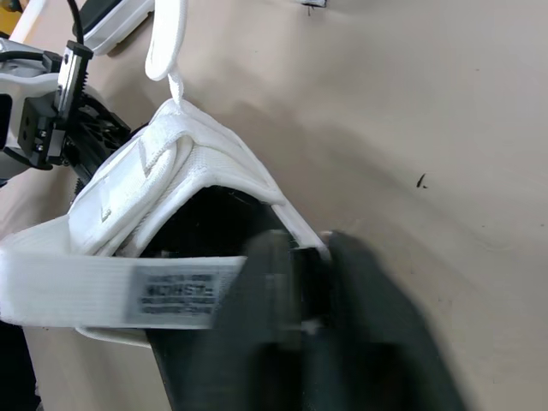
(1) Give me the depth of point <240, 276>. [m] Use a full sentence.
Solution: In camera coordinates, point <240, 276> has a depth of 0.073 metres.
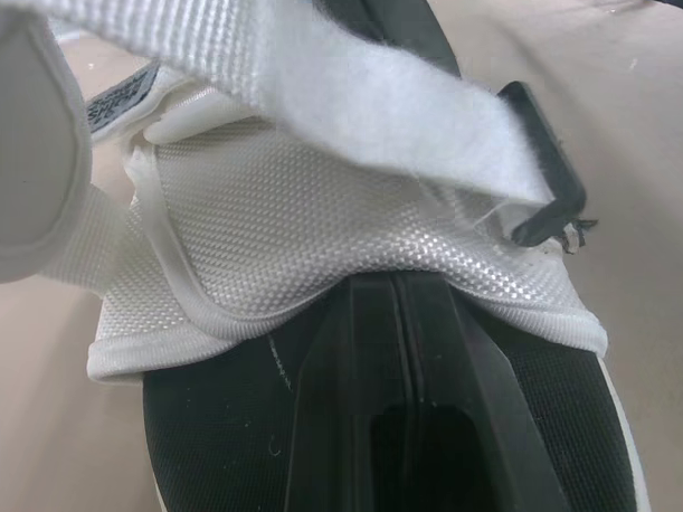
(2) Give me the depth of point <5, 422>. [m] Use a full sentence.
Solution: In camera coordinates, point <5, 422> has a depth of 0.129 metres.
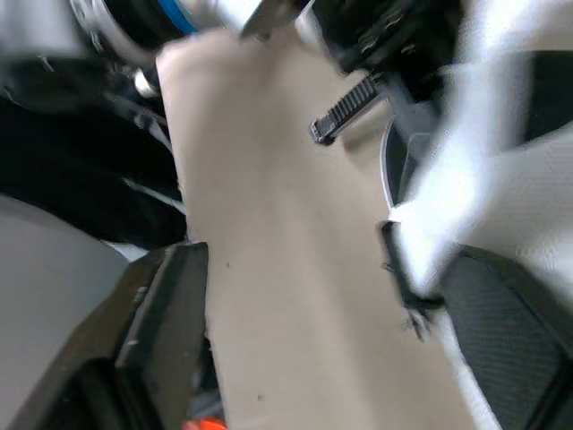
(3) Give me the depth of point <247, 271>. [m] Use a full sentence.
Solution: In camera coordinates, point <247, 271> has a depth of 0.203 metres.
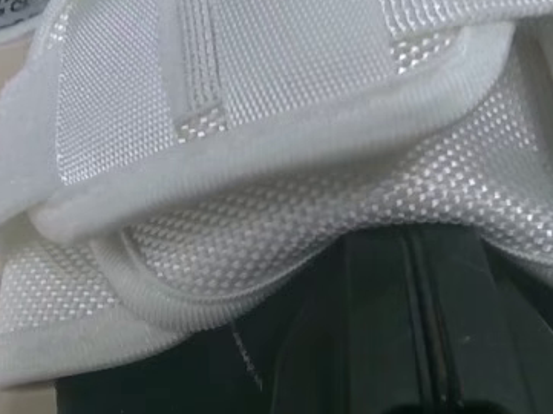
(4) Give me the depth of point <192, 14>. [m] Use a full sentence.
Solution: In camera coordinates, point <192, 14> has a depth of 0.085 metres.
